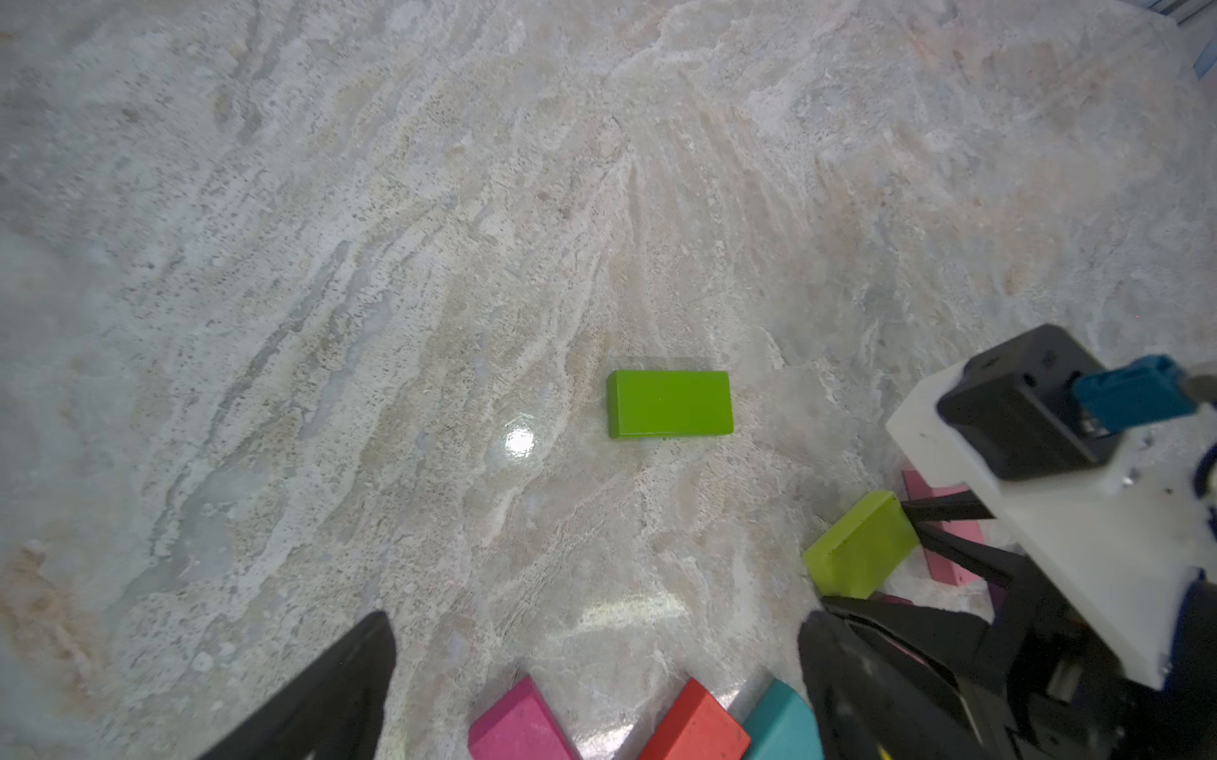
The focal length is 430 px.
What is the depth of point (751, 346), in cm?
23.8
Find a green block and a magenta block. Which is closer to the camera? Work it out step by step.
Green block: pixel (665, 405), depth ~ 20.1 cm
Magenta block: pixel (517, 732), depth ~ 16.3 cm
Compare the depths: 16.3 < 20.1
Closer to the camera: magenta block
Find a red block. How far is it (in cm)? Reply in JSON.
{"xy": [699, 732], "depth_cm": 18.0}
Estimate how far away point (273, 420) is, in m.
0.172
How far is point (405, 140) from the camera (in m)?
0.206
